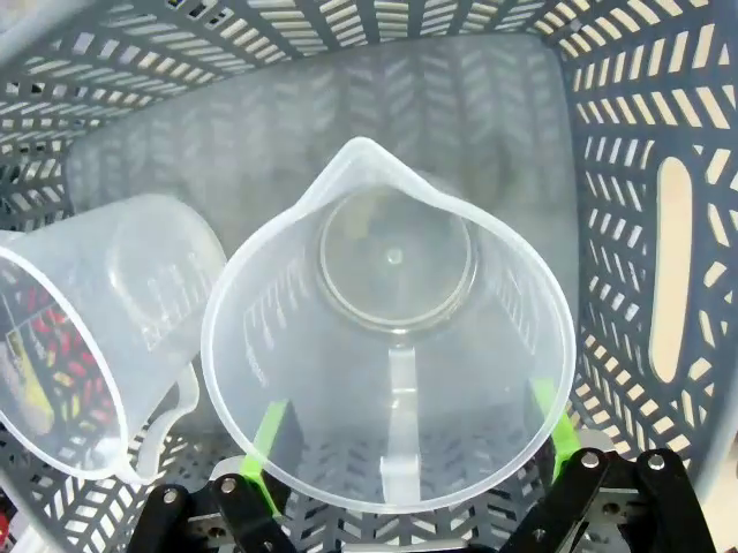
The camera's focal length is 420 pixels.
[INFO] pixel <142, 461> distance from lens: 0.159 metres
[INFO] pixel <175, 475> vs pixel <496, 500> depth delta: 0.046 metres
[INFO] farther of pixel <330, 469> and pixel <533, 191>: pixel <533, 191>
[INFO] lens-to-pixel <383, 288> distance: 0.212 metres
[INFO] pixel <81, 192> observed depth: 0.204 metres
